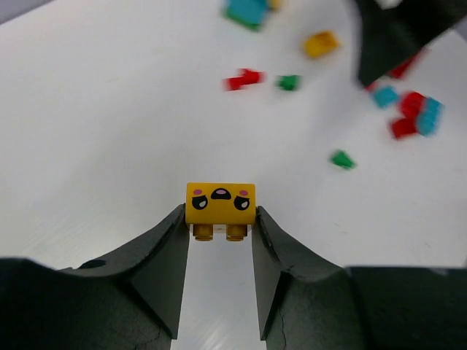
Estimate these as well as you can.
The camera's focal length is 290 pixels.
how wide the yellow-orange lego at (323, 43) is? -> Maybe 1.4 inches.
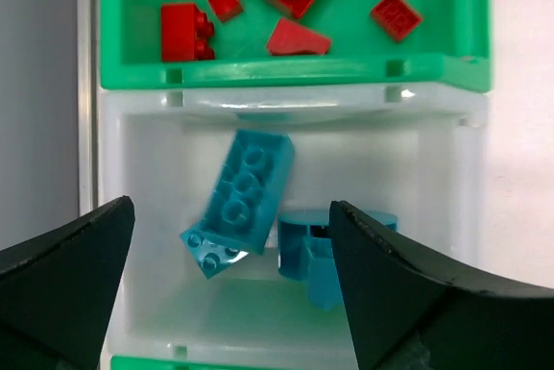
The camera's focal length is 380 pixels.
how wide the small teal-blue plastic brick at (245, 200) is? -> Maybe 1.4 inches.
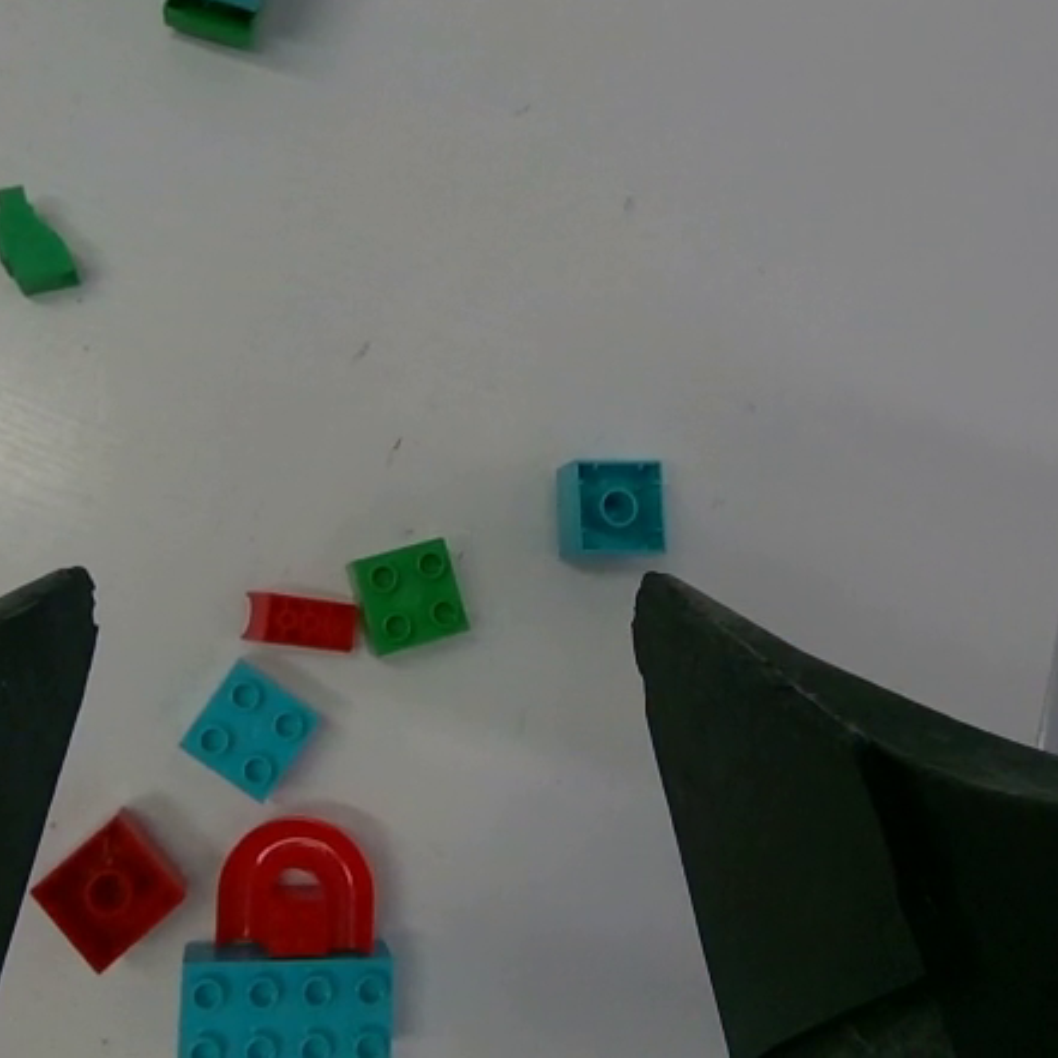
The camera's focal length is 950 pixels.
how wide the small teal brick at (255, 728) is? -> Maybe 1.2 inches.
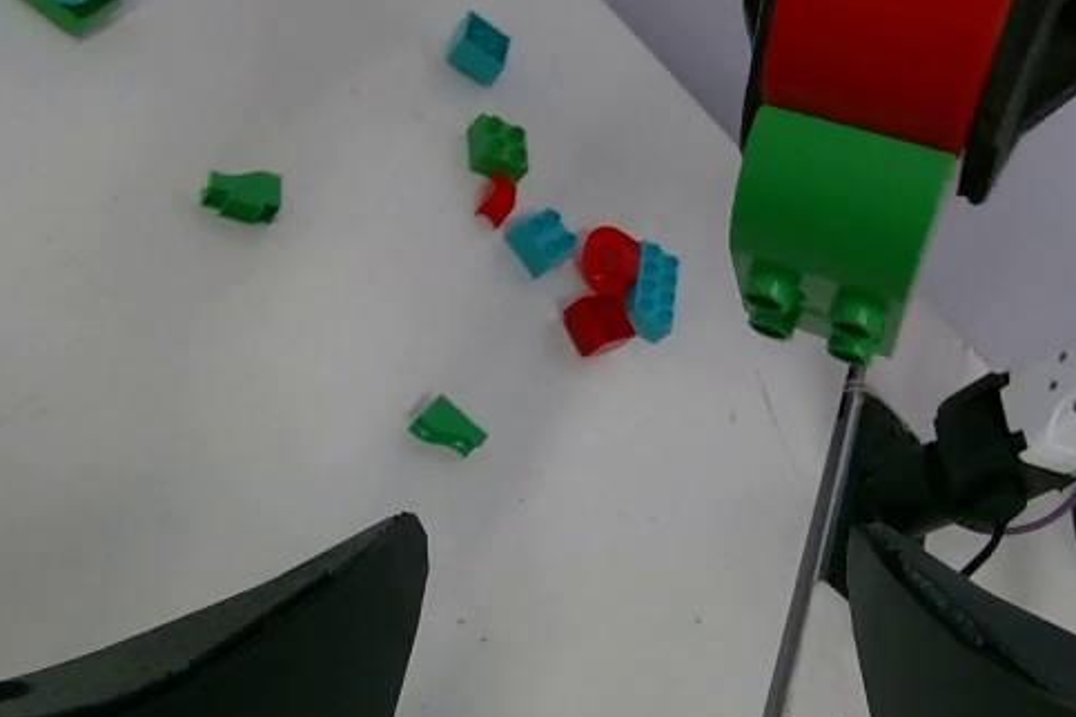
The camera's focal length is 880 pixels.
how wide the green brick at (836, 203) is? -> Maybe 1.2 inches.
